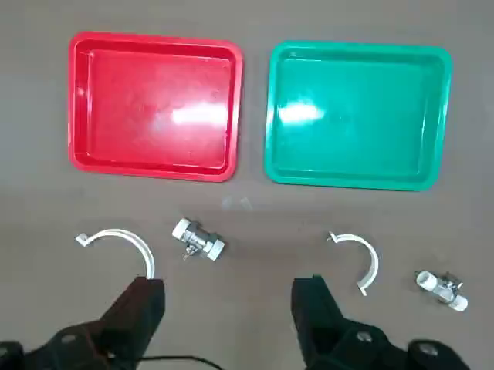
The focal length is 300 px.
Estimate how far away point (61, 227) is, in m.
0.630
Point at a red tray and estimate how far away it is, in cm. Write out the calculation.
Position in the image: (155, 99)
Edge pixels: (69, 100), (237, 112)
Size in pixels = √((237 - 69)² + (112 - 100)²) = 168 px
Actual size ≈ 32.7 cm
Depth = focal length × actual size / size in pixels = 300 × 32.7 / 168 = 58.4 cm
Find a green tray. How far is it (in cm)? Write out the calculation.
Position in the image: (356, 119)
Edge pixels: (267, 110), (445, 119)
Size in pixels = √((445 - 267)² + (119 - 110)²) = 178 px
Actual size ≈ 33.0 cm
Depth = focal length × actual size / size in pixels = 300 × 33.0 / 178 = 55.6 cm
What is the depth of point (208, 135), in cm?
59.4
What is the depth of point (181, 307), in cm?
64.2
